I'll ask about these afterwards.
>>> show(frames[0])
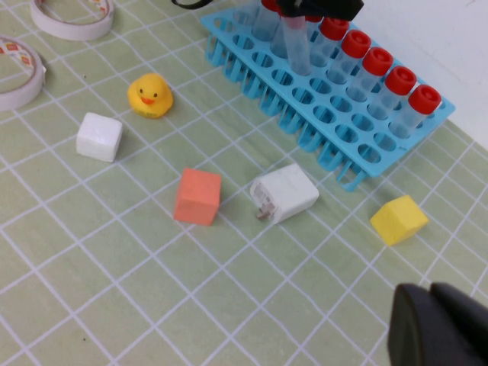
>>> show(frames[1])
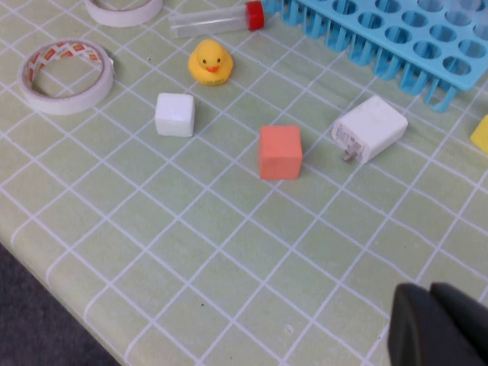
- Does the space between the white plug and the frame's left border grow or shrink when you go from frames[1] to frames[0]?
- shrink
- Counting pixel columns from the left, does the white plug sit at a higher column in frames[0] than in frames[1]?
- no
